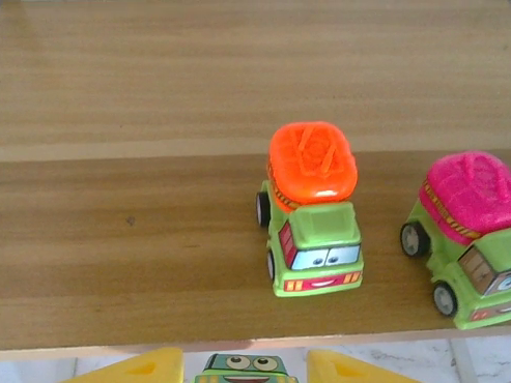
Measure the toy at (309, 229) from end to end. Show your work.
Actual size ≈ 5.5 cm
Endpoints: (302, 122), (314, 294)
Size in the image = sqrt((314 - 302)^2 + (294 - 122)^2) = 172 px
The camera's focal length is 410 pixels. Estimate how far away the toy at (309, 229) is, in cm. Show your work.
Depth = focal length * actual size / size in the image = 410 * 5.5 / 172 = 13.1 cm
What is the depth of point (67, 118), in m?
0.18
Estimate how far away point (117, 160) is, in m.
0.17
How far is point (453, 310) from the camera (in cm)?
12.7
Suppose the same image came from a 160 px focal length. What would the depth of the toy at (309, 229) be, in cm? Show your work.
Depth = focal length * actual size / size in the image = 160 * 5.5 / 172 = 5.1 cm
